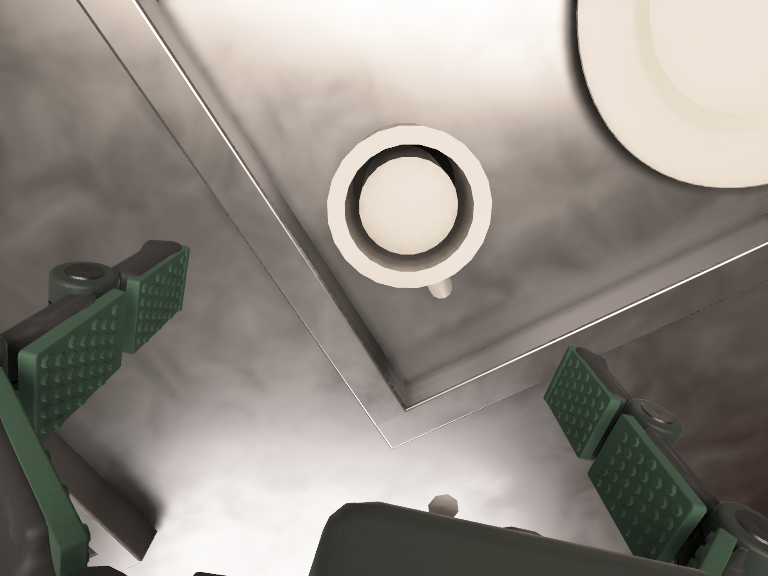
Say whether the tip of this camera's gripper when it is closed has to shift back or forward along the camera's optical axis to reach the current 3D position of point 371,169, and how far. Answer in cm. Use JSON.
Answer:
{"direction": "forward", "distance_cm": 12.8}

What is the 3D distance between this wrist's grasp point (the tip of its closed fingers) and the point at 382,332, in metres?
0.24

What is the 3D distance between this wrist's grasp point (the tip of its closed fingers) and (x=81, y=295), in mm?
92

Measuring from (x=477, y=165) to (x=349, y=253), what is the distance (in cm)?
9.0

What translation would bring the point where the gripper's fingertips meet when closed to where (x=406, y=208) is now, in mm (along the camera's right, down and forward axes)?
(16, -62, 114)

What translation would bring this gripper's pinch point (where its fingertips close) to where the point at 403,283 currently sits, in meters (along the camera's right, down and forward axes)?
(0.014, -0.017, 0.121)

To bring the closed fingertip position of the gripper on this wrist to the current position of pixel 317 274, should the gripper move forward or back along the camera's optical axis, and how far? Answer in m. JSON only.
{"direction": "forward", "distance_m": 0.180}

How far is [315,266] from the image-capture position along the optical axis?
0.35 m

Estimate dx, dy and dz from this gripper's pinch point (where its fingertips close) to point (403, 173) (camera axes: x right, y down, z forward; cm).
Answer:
(1.4, -8.2, 10.7)

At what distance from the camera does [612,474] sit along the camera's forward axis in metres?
0.13

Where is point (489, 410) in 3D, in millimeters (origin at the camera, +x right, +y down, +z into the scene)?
(98, 114, 439)

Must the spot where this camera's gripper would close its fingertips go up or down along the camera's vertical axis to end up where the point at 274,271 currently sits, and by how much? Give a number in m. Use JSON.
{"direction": "up", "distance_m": 0.026}

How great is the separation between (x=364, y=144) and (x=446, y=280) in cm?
10.4

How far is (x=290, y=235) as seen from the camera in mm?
340

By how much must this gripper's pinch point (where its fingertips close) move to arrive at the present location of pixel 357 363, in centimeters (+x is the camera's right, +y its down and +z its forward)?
(-1.9, 4.7, 20.7)

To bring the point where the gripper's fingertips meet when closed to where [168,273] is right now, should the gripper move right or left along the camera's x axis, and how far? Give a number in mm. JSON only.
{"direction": "left", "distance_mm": 65}

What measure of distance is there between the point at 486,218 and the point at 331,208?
0.298 ft

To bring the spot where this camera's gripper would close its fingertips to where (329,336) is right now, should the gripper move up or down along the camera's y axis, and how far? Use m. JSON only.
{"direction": "down", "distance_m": 0.024}

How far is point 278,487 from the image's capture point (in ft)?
1.55

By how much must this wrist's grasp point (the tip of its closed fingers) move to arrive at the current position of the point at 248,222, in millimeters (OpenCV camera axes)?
(-94, -61, 164)
